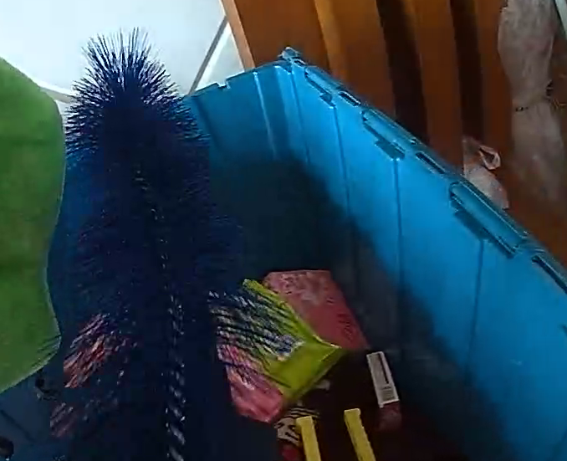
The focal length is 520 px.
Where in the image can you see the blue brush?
(146,266)

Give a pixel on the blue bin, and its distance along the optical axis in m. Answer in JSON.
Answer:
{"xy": [503, 283], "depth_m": 0.276}

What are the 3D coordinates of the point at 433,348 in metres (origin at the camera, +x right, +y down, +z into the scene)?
(0.123, 0.091, 0.394)

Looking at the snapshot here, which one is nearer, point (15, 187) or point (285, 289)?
point (15, 187)

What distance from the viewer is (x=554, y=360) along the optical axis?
0.240 meters

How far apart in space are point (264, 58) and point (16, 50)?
1.221ft

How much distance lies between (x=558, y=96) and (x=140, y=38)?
2.800 ft

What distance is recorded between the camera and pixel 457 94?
0.869 m

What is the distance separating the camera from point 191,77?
2.659 feet

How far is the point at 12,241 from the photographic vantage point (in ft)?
0.449

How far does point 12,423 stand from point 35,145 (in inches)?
13.54

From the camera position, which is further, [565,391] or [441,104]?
[441,104]

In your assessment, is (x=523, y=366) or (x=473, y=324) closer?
(x=523, y=366)

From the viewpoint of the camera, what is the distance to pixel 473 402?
13.52 inches

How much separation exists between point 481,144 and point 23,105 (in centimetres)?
96.7

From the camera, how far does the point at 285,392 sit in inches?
16.67

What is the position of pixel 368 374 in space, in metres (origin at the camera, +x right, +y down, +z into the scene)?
(0.079, 0.126, 0.445)

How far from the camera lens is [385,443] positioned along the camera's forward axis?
398 millimetres

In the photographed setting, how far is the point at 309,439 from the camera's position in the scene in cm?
38.0
